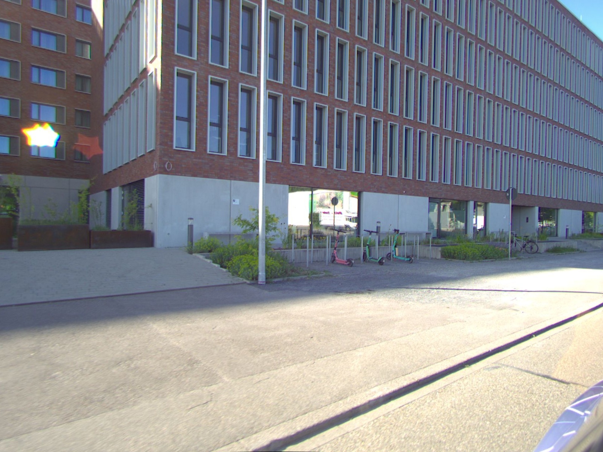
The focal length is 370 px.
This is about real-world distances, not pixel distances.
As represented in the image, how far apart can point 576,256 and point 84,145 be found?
1451 inches

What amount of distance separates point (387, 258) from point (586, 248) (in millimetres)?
18265

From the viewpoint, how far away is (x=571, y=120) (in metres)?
37.3

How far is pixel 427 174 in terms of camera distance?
23.2 m

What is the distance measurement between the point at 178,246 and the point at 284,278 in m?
6.11

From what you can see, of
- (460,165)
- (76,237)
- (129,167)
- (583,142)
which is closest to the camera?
(76,237)

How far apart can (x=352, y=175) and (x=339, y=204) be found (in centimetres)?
268

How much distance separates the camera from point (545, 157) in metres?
33.7

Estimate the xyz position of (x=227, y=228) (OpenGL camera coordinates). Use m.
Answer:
(-3.01, -0.07, -15.00)

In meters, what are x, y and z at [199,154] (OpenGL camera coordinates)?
(-3.93, 2.66, -14.17)

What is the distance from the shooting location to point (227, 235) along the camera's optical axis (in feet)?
49.2

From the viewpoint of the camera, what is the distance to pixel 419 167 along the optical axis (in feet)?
74.4

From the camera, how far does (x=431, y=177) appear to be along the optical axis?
23538 millimetres

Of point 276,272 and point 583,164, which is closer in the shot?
point 276,272

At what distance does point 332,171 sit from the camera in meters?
18.5

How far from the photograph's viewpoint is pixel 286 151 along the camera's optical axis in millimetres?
16724

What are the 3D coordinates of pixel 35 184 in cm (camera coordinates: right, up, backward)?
(-2248, 342, -3029)

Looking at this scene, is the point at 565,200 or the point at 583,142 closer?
the point at 565,200

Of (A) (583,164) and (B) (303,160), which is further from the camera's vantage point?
(A) (583,164)

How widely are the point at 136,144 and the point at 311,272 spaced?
10404 millimetres

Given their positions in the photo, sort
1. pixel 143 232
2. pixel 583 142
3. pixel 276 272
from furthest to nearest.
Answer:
pixel 583 142 → pixel 143 232 → pixel 276 272

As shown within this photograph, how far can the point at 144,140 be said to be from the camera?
1464 cm

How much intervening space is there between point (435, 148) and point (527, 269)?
41.5 feet
